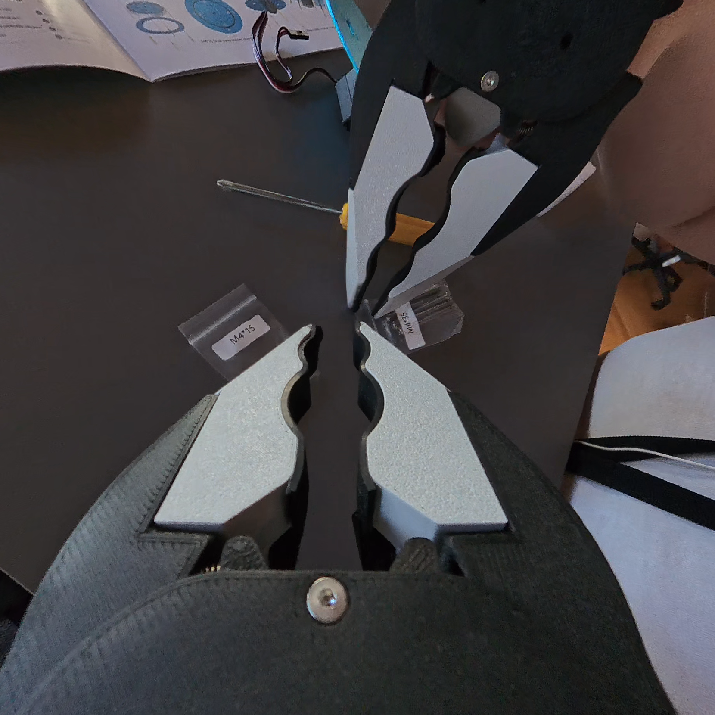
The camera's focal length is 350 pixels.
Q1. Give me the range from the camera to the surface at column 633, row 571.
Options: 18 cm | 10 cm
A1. 18 cm

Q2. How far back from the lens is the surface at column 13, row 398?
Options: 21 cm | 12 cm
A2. 12 cm

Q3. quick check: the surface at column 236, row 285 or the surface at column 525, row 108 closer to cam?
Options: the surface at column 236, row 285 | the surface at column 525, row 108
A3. the surface at column 525, row 108

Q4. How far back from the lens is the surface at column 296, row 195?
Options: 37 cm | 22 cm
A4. 22 cm

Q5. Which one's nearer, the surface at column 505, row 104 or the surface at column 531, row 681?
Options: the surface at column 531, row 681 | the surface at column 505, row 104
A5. the surface at column 531, row 681

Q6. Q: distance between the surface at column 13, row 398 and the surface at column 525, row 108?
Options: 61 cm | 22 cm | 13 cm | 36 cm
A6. 22 cm

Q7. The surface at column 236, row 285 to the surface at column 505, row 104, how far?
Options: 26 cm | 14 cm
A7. 14 cm

